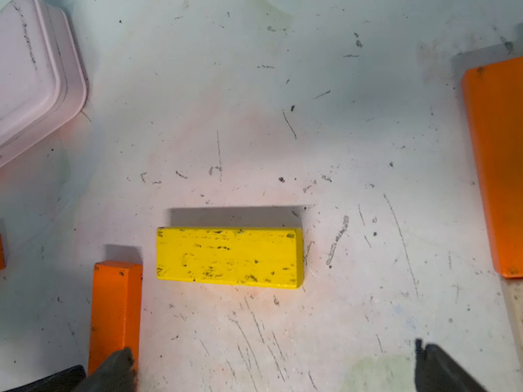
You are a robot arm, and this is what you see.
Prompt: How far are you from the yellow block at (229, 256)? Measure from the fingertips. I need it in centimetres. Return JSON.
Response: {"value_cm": 9.9}

